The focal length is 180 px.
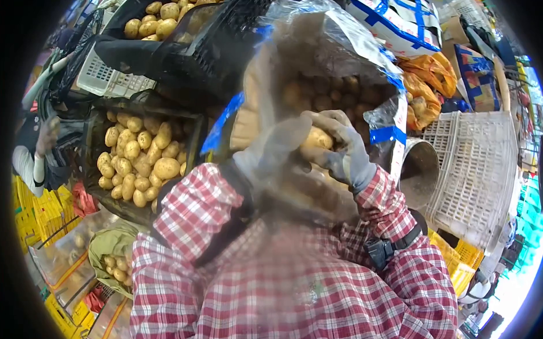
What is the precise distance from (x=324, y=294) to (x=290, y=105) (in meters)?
0.585

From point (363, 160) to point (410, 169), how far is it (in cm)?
60.2

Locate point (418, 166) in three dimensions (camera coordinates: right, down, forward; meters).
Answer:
(0.613, -0.019, 0.555)

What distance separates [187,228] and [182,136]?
451 mm

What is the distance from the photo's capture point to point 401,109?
13.71 inches

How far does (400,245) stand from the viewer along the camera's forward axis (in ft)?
0.762

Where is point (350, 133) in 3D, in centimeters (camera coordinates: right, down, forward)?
(11.5, -5.4, 24.1)

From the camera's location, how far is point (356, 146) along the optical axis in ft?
0.794

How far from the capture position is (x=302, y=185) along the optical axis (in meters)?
0.364

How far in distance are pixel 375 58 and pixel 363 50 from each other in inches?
1.32

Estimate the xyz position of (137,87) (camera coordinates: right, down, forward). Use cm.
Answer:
(-56.1, -34.3, 51.6)

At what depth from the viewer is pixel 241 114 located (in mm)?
293

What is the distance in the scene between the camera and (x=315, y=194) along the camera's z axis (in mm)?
370

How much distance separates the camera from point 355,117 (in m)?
0.565

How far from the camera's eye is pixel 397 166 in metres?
0.366

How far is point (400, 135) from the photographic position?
35.6 centimetres

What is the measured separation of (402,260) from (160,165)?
665 millimetres
